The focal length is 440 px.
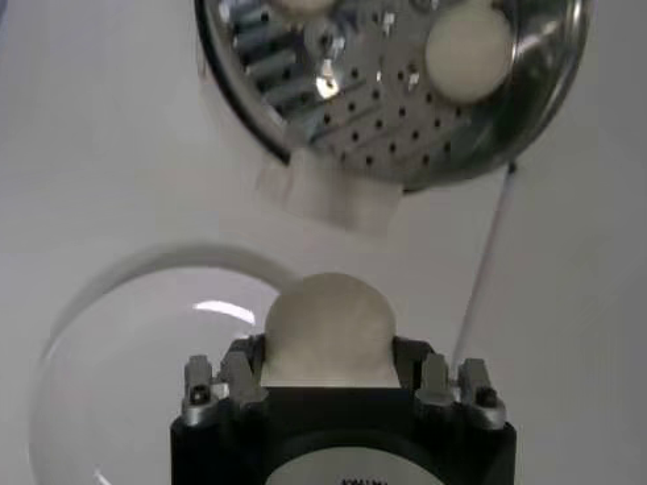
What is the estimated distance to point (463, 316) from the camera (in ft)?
1.875

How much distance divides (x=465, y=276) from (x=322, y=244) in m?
0.199

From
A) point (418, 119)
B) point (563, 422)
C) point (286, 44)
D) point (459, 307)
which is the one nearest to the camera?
point (286, 44)

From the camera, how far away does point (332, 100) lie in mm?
358

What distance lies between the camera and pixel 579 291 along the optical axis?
2.055ft

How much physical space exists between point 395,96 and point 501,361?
1.303ft

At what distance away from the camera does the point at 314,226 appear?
508 mm

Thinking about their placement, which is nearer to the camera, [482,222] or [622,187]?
[482,222]

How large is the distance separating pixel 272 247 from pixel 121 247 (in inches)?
6.24

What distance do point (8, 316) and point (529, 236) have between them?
0.621 m

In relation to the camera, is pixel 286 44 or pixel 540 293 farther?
pixel 540 293

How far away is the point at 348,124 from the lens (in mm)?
363

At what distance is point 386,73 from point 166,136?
0.778 ft

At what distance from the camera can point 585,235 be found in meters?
0.628

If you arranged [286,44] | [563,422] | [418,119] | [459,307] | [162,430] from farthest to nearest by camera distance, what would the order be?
[563,422]
[459,307]
[162,430]
[418,119]
[286,44]

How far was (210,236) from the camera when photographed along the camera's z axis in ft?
1.550

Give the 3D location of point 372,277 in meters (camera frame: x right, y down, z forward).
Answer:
(0.058, 0.042, 0.531)

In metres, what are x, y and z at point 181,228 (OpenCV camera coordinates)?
(-0.153, -0.015, 0.463)

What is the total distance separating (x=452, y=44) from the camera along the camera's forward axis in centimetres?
35.8

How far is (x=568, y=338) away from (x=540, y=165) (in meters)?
0.245

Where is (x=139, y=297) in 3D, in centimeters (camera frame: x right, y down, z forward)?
(-18.6, 5.5, 43.1)

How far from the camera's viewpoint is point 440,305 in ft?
1.841

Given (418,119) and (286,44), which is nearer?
(286,44)
